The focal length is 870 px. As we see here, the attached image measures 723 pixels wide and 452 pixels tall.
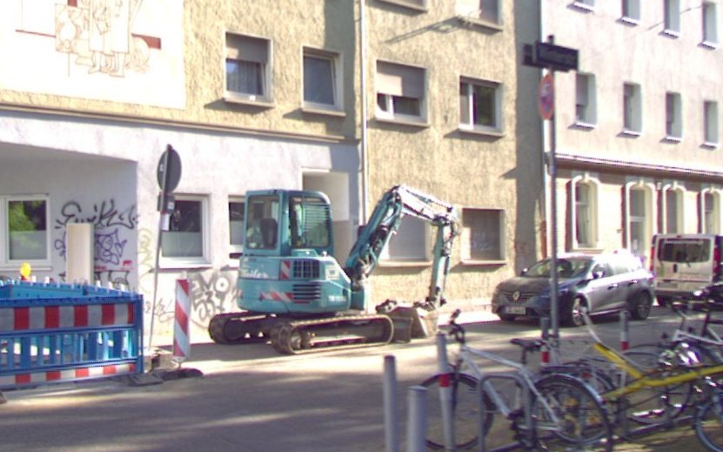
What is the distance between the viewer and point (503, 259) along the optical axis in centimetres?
2339

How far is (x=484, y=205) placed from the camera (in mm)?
22653

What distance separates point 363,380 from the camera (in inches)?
507

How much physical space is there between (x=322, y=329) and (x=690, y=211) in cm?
1992

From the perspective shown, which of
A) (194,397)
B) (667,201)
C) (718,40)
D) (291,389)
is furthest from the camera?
(718,40)

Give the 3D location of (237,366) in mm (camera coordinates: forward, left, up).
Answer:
(13799, 1993, -2189)

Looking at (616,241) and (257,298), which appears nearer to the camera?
(257,298)

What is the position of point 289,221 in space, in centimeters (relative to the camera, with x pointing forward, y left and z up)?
(1416, 119, 6)

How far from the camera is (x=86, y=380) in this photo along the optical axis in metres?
11.8

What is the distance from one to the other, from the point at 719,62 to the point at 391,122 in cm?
1696

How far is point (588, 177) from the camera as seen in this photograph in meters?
26.2

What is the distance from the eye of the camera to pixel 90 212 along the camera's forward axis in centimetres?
1514

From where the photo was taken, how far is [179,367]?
43.7 ft

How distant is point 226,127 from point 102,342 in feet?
24.7

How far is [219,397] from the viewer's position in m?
10.9

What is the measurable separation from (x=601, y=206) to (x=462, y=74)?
272 inches

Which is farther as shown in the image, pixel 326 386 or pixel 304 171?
pixel 304 171

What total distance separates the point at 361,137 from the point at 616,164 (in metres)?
10.7

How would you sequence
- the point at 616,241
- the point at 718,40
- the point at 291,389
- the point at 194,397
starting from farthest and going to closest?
the point at 718,40, the point at 616,241, the point at 291,389, the point at 194,397

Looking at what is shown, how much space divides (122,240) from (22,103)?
2989 mm

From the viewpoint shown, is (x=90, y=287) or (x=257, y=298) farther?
(x=90, y=287)

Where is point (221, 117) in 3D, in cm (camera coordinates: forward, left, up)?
(1672, 273, 205)

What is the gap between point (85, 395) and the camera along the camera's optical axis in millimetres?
9735
